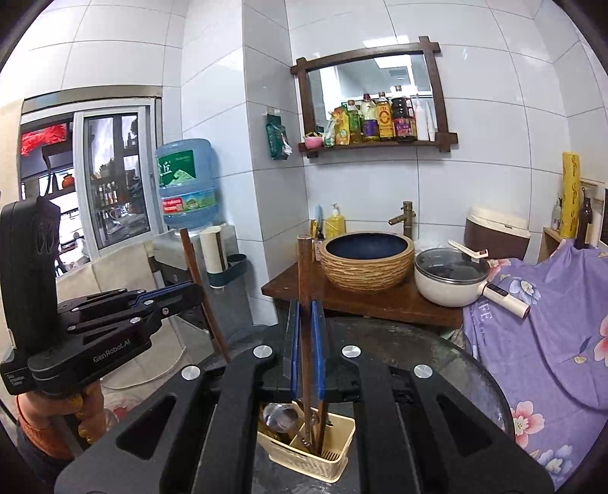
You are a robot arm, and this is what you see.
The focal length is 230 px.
<question>Tell me the distance from the viewpoint to the point at (248, 263).</question>
<answer>The camera sees the point at (248, 263) at a depth of 106.3 centimetres.</answer>
<question>What's the depth to the point at (494, 246)?</question>
<answer>The camera is separated from the point at (494, 246) by 64.4 centimetres.</answer>
<question>Of the point at (450, 206) and the metal spoon @ (280, 416), is the latter farther from the camera? (yes/no)</question>
<answer>no</answer>
<question>How far is the point at (241, 125) from me, looking through this camera?</question>
<answer>The estimated depth of the point at (241, 125) from the camera is 84.6 centimetres.</answer>
<question>Estimate the real-world distance between the point at (372, 224) and the metal spoon @ (280, 416).</question>
<answer>The metal spoon @ (280, 416) lies at a distance from the point at (372, 224) of about 101.1 centimetres.</answer>
